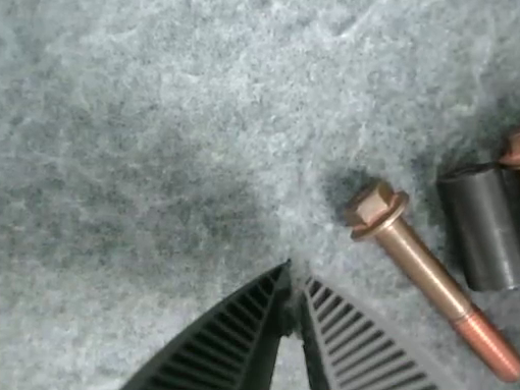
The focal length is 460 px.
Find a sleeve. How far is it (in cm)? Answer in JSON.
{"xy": [487, 228], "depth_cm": 12.8}
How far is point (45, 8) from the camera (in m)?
0.141
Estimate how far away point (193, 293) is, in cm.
15.0
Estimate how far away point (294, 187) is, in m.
0.143
